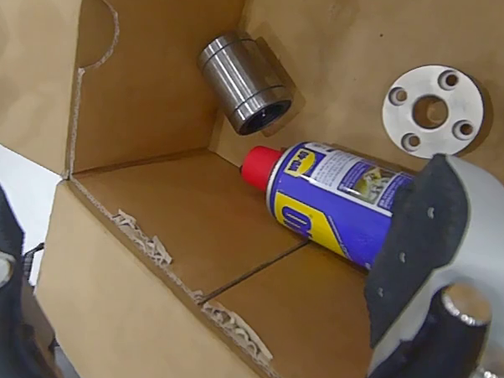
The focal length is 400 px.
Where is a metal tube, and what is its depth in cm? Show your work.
Position in the image: (245, 84)
Opposite edges: (213, 39), (270, 123)
Size in the image = sqrt((270 - 213)^2 + (123 - 39)^2) = 102 px
Actual size ≈ 8.3 cm
Depth = focal length * actual size / size in the image = 400 * 8.3 / 102 = 32.5 cm
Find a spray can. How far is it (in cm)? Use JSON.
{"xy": [329, 203], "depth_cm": 24.9}
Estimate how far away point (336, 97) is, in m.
0.300
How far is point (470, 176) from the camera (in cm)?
8.3
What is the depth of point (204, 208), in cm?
30.7
